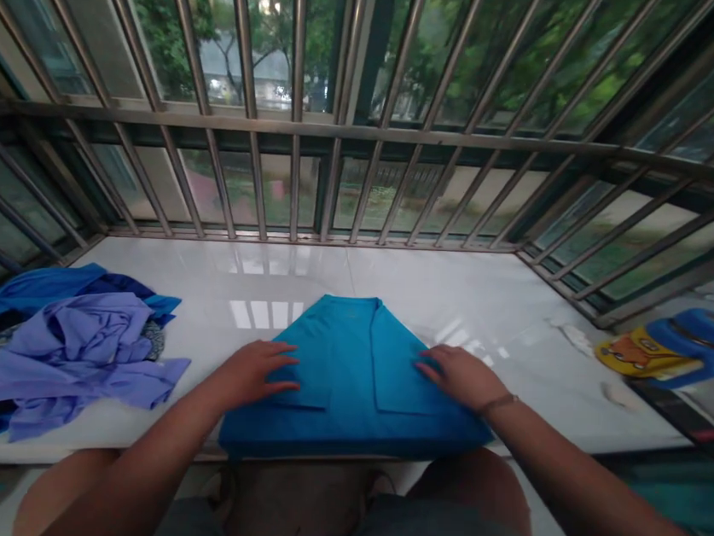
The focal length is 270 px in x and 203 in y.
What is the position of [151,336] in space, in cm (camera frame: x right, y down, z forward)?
(-42.1, 18.4, 47.8)

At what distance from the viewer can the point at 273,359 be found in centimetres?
43.3

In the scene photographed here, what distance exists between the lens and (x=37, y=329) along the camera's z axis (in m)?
0.337

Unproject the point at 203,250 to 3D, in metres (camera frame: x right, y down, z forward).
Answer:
(-0.540, -0.079, 0.855)

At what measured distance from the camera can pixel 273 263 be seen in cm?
96.2

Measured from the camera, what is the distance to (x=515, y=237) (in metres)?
1.069

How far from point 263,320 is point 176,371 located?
0.907 m

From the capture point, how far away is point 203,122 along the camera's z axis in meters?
0.546

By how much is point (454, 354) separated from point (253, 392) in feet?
1.131

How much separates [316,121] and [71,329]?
2.395 feet

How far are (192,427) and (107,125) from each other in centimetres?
80.1

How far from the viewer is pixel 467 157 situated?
76.2 centimetres

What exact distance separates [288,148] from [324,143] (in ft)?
0.329

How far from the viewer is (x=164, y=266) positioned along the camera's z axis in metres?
0.942

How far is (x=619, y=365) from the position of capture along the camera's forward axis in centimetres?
65.2

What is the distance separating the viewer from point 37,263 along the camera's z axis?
567 mm

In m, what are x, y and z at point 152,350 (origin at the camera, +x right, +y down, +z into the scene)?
(-0.411, 0.219, 0.470)

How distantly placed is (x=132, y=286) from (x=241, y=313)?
2.381 ft
